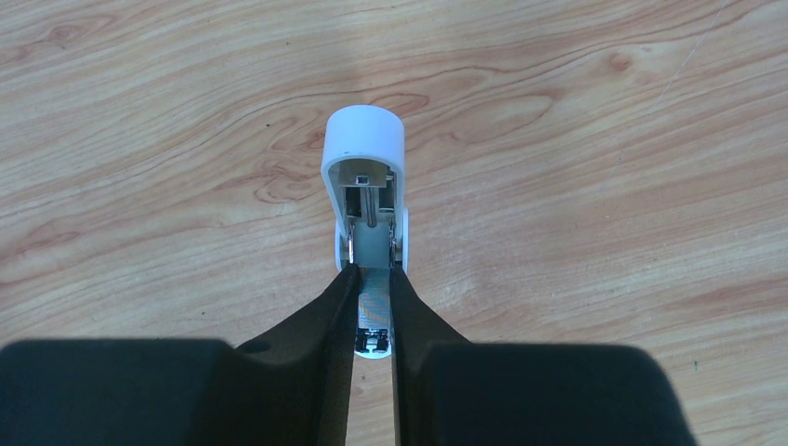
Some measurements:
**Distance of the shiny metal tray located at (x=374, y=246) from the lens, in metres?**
0.147 m

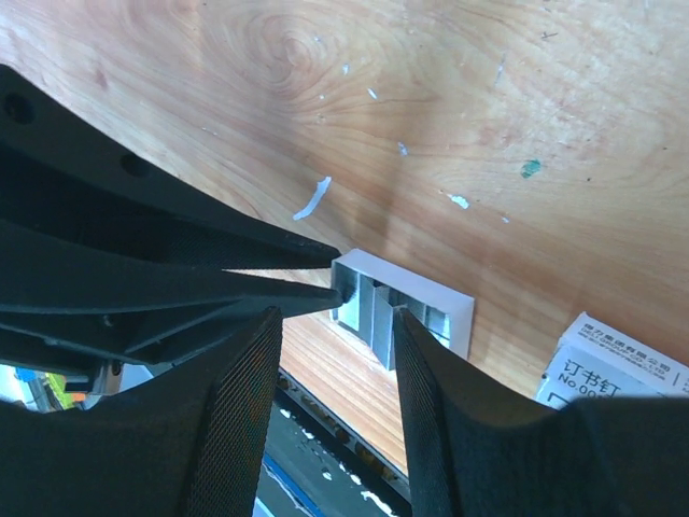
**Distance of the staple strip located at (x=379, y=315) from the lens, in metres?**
0.166 m

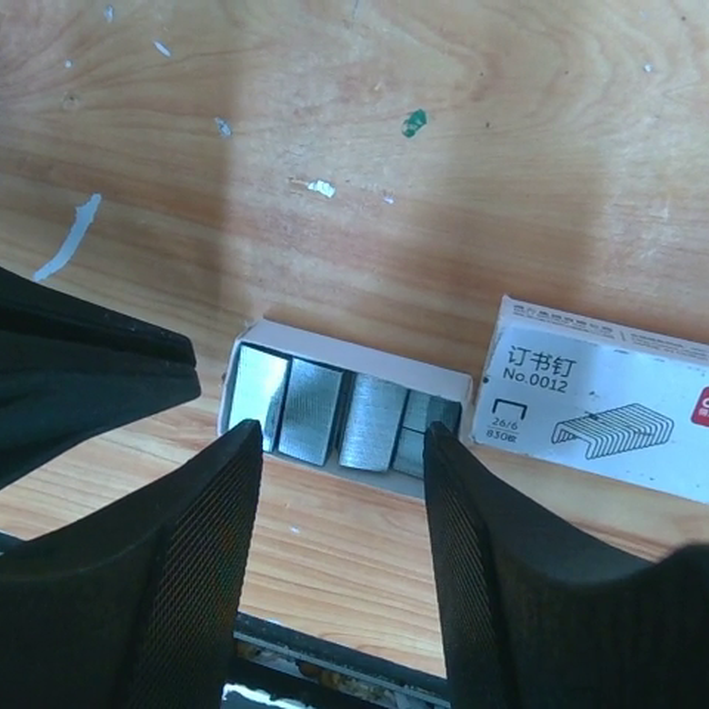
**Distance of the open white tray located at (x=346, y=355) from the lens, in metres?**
0.152 m

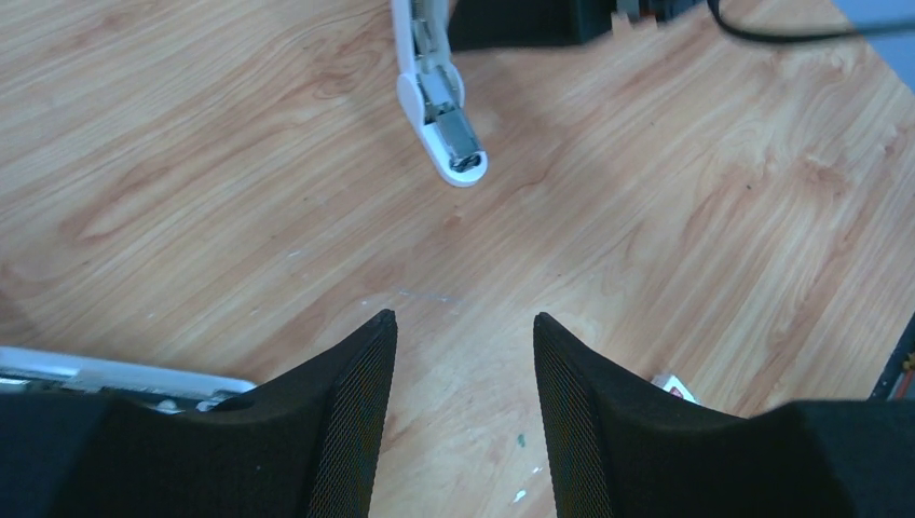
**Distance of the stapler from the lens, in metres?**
0.246 m

